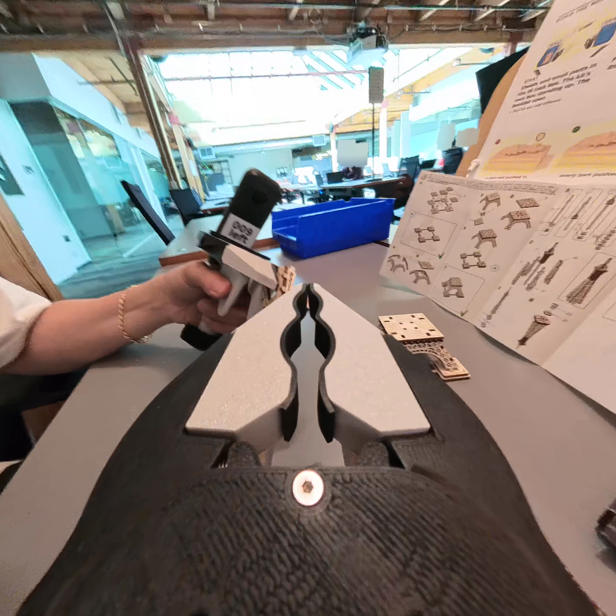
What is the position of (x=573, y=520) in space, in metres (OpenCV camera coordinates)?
(0.140, 0.113, 0.137)

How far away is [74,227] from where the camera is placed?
14.631 ft

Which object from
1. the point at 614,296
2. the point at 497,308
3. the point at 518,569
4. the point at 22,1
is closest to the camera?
the point at 518,569

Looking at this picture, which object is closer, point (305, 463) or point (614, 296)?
point (305, 463)

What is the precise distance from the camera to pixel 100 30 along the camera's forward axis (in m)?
3.524

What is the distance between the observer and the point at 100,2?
3.150 meters

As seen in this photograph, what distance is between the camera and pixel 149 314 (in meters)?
0.298

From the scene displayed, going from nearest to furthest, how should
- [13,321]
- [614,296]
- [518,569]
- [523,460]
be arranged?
[518,569] < [523,460] < [614,296] < [13,321]

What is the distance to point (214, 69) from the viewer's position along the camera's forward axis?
487.8 cm

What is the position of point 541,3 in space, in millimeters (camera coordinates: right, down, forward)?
(4278, -5589, 4737)

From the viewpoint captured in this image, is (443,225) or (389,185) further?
(389,185)

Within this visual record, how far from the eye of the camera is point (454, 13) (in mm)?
4687

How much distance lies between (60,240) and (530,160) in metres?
5.442

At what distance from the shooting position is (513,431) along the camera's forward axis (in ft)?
0.605

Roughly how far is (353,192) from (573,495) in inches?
147.56

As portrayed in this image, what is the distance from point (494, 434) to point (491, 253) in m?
0.214

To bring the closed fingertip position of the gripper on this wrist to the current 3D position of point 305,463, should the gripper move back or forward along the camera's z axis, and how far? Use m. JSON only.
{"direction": "forward", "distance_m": 0.030}

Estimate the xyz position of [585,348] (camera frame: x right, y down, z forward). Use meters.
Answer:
(0.225, 0.033, 0.210)

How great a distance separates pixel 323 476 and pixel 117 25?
19.042 feet

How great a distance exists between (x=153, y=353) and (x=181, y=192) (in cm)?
354.5

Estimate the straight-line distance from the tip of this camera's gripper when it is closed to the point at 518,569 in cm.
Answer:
12.9

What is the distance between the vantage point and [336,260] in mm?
605

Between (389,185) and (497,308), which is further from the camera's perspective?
(389,185)

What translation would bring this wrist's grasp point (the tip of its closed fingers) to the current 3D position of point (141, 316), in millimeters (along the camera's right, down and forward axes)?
(-192, 24, 146)

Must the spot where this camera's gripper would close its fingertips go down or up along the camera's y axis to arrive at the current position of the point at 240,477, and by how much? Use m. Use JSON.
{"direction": "down", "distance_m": 0.048}

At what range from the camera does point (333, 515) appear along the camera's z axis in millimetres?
46

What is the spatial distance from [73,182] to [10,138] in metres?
0.813
